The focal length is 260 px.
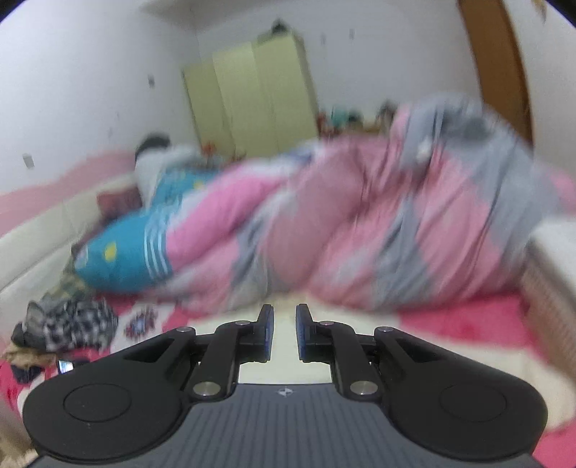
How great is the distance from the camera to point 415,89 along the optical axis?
1888 millimetres

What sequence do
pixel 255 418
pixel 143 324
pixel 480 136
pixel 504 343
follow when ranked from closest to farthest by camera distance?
pixel 255 418, pixel 504 343, pixel 480 136, pixel 143 324

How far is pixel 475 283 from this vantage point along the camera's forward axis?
17.05 inches

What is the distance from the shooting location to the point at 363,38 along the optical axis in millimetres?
1784

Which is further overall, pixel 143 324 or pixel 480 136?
pixel 143 324

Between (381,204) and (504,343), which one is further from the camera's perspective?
(381,204)

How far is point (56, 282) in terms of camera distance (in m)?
0.864

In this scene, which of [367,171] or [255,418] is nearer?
[255,418]

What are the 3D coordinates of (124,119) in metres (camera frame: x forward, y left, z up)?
(1.402, 1.066, 0.845)

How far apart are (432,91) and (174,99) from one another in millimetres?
2245

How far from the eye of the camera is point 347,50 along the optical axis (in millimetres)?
1873

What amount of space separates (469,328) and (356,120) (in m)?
2.029

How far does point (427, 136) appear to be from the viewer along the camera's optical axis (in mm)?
482

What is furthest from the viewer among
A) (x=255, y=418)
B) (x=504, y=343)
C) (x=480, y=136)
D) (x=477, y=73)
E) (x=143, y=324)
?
(x=477, y=73)

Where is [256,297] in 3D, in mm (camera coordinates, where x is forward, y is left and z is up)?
(599, 66, -113)

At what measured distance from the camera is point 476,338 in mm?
391

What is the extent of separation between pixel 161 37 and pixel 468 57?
2.774 m

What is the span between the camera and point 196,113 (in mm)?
2066

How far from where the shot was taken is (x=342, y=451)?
39 millimetres

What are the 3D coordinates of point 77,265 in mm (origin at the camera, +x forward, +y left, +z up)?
(731, 725, -64)

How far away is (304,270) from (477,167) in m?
0.457

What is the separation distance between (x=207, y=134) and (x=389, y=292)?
2157mm

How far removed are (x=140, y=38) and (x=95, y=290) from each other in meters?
2.008
